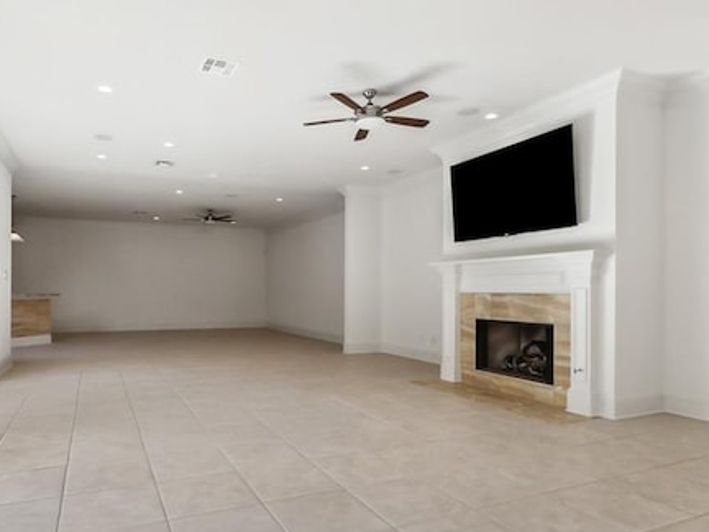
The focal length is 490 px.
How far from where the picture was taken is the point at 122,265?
43.7ft

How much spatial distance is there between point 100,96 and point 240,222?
8.86 meters

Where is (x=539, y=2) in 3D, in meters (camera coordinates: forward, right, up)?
(3.58, 1.20, 1.75)

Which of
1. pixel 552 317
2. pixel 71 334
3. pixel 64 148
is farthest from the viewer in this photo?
pixel 71 334

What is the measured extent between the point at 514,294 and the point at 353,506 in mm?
3667

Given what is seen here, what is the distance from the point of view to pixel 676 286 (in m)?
5.13

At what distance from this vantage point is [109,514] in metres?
2.38

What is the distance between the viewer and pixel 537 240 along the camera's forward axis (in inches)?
226

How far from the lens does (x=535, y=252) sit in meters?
5.75

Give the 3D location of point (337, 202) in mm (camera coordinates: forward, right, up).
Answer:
(10821, -428, 1356)

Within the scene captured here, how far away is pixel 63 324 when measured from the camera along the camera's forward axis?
12.5 metres

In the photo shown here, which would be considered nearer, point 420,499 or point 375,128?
point 420,499

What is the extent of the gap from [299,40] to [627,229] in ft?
11.4

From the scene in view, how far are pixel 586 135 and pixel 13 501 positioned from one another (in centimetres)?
563

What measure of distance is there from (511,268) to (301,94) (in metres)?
2.97

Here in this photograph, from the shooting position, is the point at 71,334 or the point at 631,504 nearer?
the point at 631,504

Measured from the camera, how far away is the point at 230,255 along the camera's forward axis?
14.8 meters

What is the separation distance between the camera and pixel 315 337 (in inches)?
485

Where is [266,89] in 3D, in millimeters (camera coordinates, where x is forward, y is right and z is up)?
(4732, -861, 1677)

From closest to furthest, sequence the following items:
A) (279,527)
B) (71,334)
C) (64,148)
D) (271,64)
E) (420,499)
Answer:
(279,527) < (420,499) < (271,64) < (64,148) < (71,334)

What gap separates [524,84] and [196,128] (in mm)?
3569

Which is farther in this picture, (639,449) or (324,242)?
(324,242)

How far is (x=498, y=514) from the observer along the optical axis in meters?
2.65
